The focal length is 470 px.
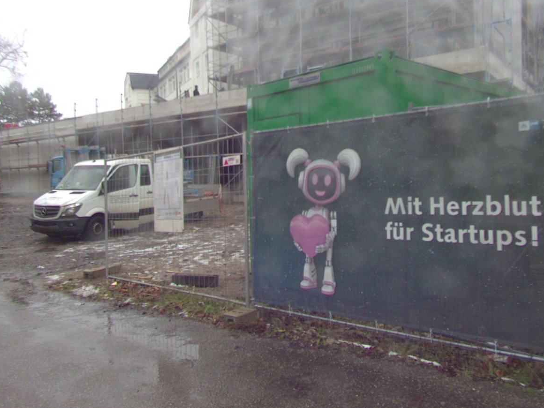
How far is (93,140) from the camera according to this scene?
36571mm

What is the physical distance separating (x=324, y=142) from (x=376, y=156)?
562mm

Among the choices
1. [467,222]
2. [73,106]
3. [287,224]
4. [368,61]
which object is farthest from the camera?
[73,106]

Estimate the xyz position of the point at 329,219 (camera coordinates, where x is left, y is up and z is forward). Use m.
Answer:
(-0.54, -0.14, 4.35)

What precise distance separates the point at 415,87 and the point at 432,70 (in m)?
0.49

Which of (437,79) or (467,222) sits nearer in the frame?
(467,222)

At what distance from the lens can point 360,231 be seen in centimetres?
415

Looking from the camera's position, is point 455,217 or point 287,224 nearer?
point 455,217

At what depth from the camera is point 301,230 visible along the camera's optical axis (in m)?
4.54

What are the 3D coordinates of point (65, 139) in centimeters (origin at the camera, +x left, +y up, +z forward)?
(1475, 451, 3340)

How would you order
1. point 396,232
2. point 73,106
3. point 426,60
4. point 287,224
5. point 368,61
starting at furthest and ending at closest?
point 73,106, point 426,60, point 368,61, point 287,224, point 396,232

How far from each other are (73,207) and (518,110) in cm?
1069

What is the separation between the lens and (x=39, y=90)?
78447 mm

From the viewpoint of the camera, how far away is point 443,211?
3.69 metres

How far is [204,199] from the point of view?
18.5ft

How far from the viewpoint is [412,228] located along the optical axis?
3.84 m

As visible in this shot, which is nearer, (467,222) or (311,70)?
(467,222)

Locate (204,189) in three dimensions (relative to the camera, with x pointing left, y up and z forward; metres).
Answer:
(0.81, 0.17, 5.63)

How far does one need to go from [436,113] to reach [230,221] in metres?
11.9

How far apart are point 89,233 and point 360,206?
34.1 feet

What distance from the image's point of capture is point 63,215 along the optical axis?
12.4m

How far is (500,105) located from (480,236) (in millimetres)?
4344

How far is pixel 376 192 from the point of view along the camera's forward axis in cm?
403
